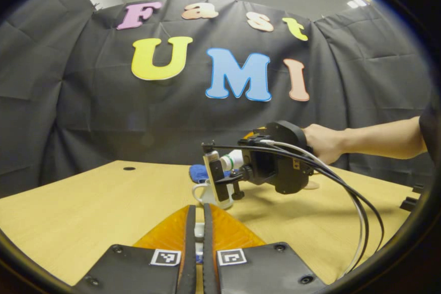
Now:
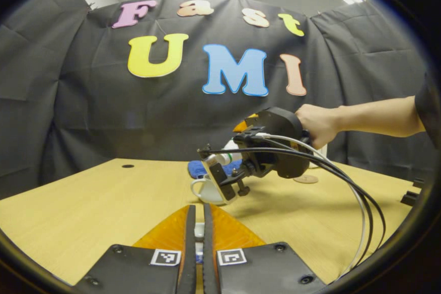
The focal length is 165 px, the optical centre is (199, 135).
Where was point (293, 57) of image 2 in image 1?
[297, 62]
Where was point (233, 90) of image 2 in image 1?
[237, 95]
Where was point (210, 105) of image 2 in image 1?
[213, 109]
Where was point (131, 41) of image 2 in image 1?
[135, 43]
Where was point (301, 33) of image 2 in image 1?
[305, 38]
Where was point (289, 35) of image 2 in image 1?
[293, 40]
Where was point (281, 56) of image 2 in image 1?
[285, 60]
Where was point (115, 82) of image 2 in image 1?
[119, 84]
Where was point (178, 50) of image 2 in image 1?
[182, 53]
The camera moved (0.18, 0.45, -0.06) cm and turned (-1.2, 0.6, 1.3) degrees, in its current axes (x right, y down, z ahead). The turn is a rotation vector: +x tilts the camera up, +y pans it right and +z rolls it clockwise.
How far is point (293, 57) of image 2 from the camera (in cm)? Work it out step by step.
In image 1: (297, 62)
Lens distortion: too large to triangulate
Depth by eye ≈ 80.4 cm
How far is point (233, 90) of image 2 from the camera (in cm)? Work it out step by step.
In image 1: (237, 95)
Lens distortion: too large to triangulate
Depth by eye ≈ 81.4 cm
